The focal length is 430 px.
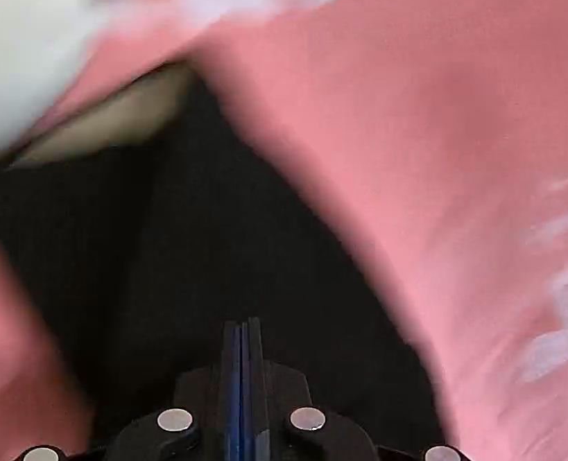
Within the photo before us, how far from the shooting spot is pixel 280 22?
0.38 metres

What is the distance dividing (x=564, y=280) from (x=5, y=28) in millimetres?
706

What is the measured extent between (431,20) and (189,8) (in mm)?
268

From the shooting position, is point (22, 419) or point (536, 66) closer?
point (22, 419)

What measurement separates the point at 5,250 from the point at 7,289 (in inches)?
0.66

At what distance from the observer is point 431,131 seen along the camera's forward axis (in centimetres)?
46.2

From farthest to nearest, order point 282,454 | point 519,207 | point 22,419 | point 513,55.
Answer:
point 519,207, point 513,55, point 22,419, point 282,454

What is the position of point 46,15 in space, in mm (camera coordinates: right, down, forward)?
(-97, -91, 143)

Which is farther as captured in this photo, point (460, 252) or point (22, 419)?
point (460, 252)

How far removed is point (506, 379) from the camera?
632 mm

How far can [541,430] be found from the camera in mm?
698

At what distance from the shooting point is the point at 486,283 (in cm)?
54.9

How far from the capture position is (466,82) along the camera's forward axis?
0.44 metres

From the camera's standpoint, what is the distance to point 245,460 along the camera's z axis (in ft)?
0.23

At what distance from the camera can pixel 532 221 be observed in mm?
512

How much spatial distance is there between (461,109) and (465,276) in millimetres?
222

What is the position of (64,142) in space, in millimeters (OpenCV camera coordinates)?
(-103, -42, 180)

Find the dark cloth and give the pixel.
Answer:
[173, 262]
